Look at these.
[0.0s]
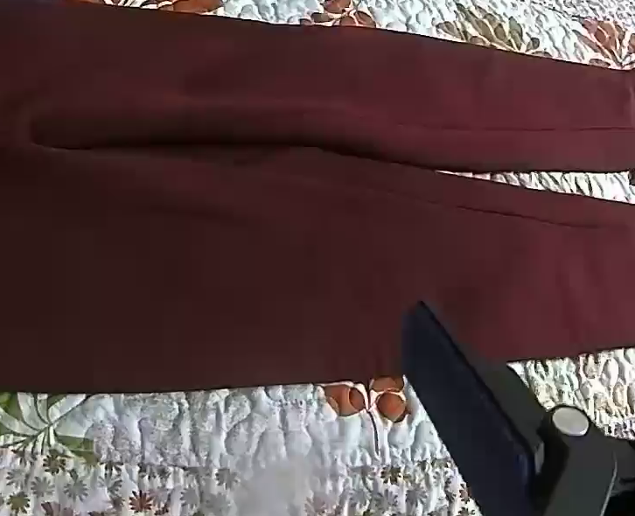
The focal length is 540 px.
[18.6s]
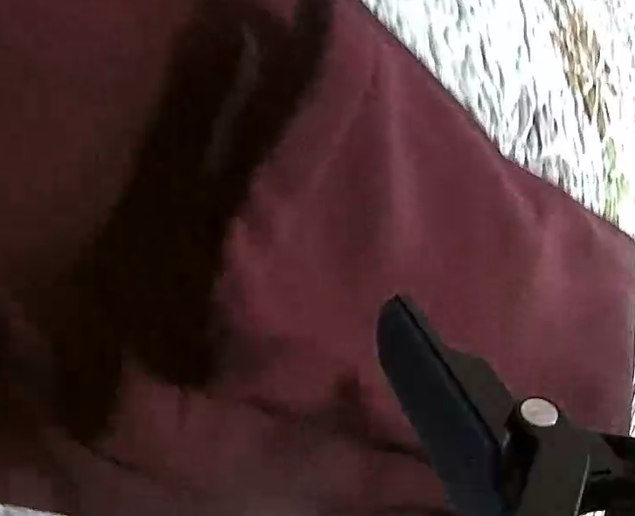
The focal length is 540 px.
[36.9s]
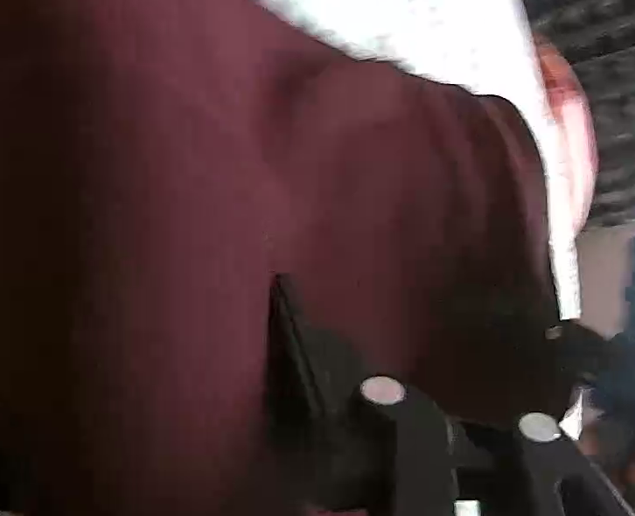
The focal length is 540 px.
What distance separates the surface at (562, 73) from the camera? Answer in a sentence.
The distance between the lens and the surface at (562, 73) is 134.5 cm.
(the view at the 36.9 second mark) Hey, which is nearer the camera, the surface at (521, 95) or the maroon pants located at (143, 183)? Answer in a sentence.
The nearer to the camera, of the surface at (521, 95) and the maroon pants located at (143, 183), is the maroon pants located at (143, 183).
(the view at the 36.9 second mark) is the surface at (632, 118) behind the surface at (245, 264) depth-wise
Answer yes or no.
Yes
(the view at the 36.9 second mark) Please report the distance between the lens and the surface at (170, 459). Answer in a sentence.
Along the camera's viewing axis, the surface at (170, 459) is 7.5 cm out.
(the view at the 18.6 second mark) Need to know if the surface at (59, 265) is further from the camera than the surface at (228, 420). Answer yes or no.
No
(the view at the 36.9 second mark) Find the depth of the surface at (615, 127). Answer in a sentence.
The range from the camera to the surface at (615, 127) is 230.1 cm.
